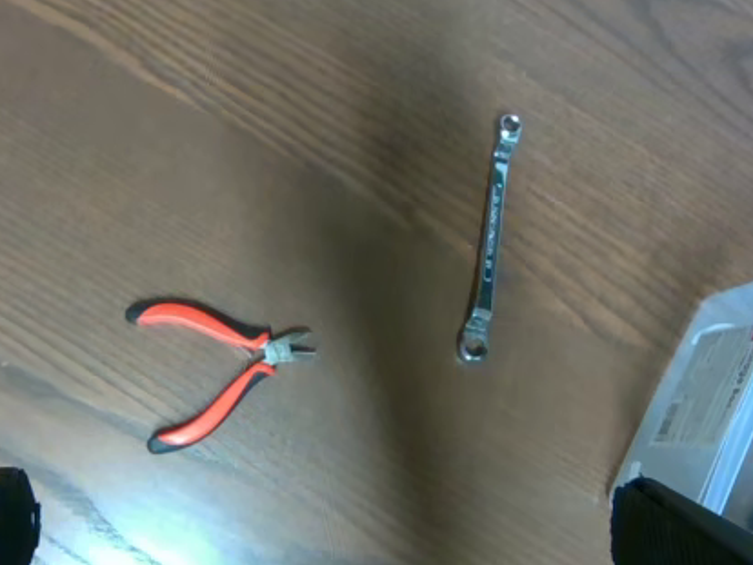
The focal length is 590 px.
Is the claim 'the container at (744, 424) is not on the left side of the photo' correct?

Yes

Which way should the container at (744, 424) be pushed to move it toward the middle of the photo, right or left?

Left

